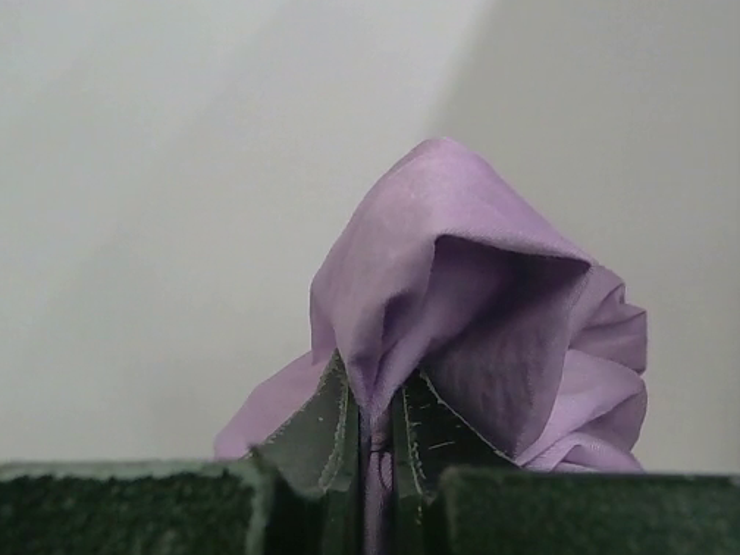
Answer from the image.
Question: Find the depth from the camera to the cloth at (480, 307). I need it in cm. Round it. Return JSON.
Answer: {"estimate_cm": 14}

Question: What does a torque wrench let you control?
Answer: how tightly a bolt is turned

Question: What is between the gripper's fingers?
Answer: a purple cloth

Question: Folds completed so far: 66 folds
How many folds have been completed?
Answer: 66 folds

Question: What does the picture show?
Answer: A dark gripper is pinching a crumpled purple cloth above a plain pale surface.

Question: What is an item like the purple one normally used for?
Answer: wiping or covering things

